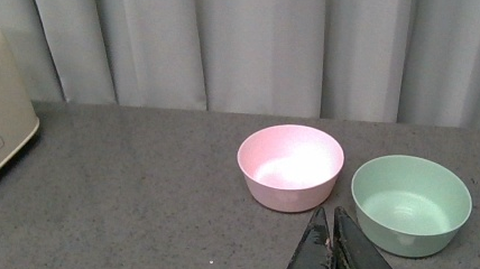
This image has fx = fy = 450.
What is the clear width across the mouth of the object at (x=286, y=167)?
0.116 metres
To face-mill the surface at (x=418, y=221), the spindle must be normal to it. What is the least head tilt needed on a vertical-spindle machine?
6 degrees
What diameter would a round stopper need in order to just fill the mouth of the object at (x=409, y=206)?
0.113 metres
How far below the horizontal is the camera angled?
33 degrees
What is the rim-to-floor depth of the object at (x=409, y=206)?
0.045 metres
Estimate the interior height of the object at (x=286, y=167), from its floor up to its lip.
0.045 metres
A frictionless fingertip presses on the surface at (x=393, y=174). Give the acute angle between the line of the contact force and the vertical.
73 degrees
